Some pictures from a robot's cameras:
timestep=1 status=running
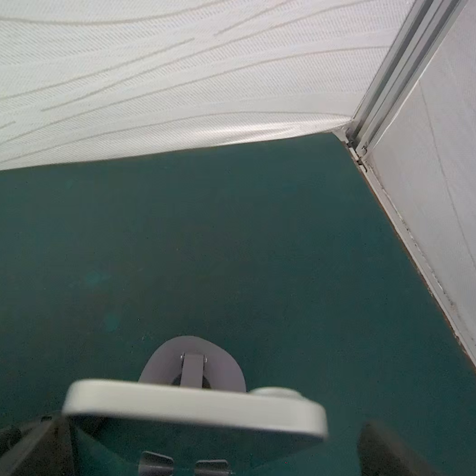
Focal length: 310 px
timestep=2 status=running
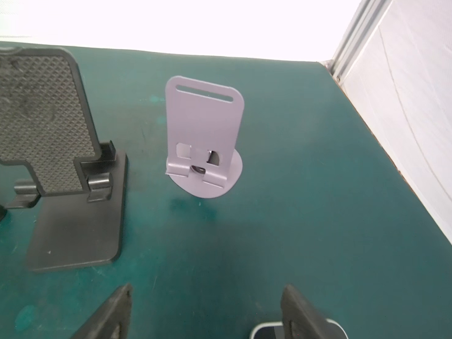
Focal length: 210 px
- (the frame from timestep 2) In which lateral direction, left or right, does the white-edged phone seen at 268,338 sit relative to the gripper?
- Right.
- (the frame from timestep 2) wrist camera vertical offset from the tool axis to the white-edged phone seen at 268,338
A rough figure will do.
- 8 cm down.
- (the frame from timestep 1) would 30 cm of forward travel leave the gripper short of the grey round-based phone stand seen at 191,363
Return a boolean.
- false
